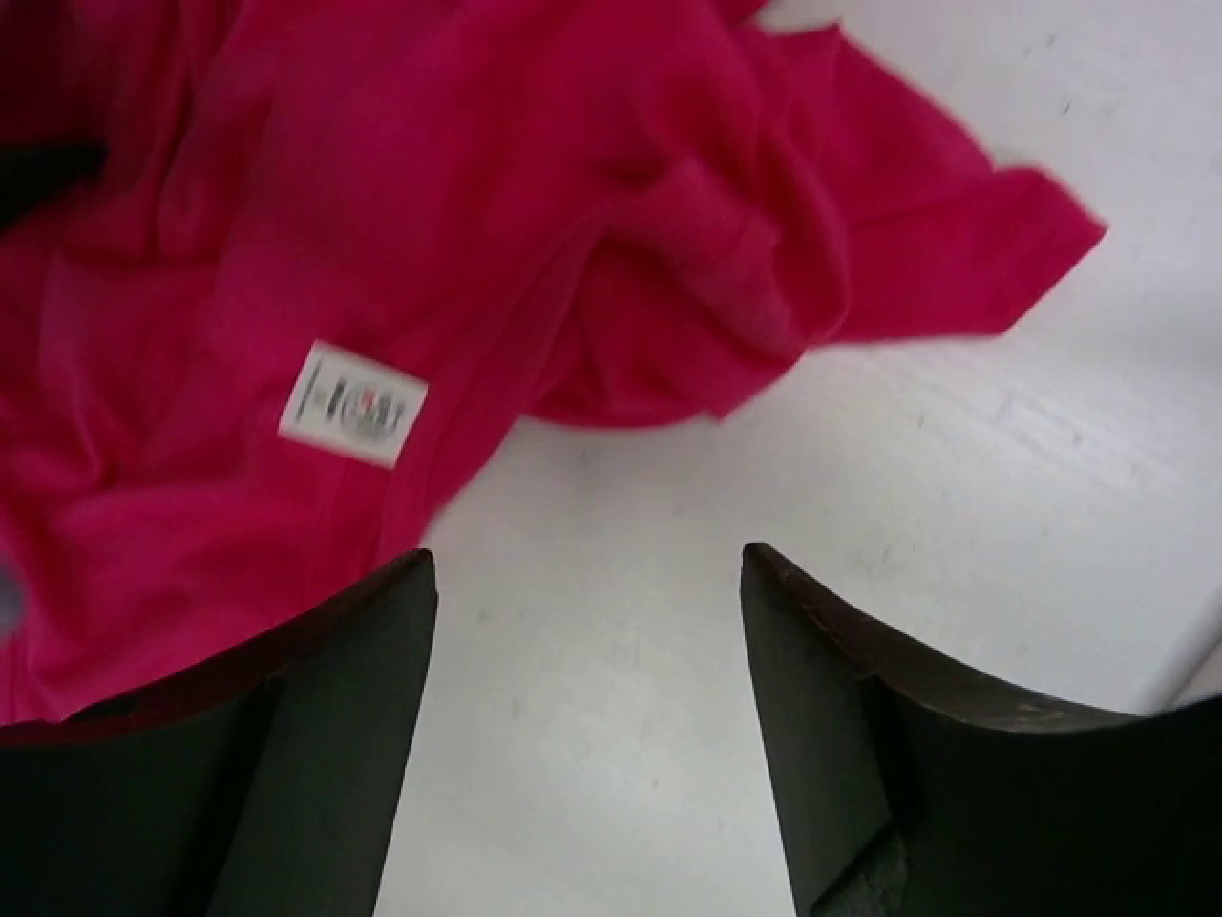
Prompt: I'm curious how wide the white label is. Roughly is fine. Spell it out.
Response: Four centimetres.

